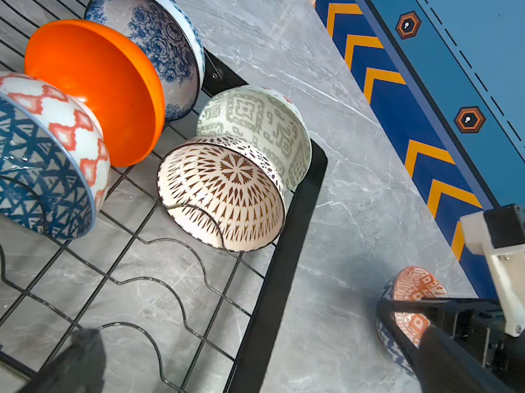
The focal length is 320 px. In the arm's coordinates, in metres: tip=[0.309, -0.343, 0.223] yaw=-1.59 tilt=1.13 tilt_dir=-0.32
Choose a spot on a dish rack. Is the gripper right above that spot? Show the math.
Dish rack: pixel (275, 289)
Where the gripper would land: (115, 374)
Error right in the picture ≈ 0.110 m
Error up in the picture ≈ 0.059 m
Picture right, in the arm's axes = (cos(yaw), sin(yaw)) = (cos(-1.59), sin(-1.59)) = (-0.019, -1.000)
Picture up, in the arm's axes = (-sin(yaw), cos(yaw)) = (1.000, -0.019)
Move = error right × picture right + error up × picture up = 0.110 × (-0.019, -1.000) + 0.059 × (1.000, -0.019) = (0.057, -0.111) m
Goal = tip + move = (0.309, -0.343) + (0.057, -0.111) = (0.366, -0.454) m
Length of the move = √(0.057² + (-0.111)²) = 0.125 m
Lined up (within 0.02 m)? 0.125 ≥ 0.02, so no
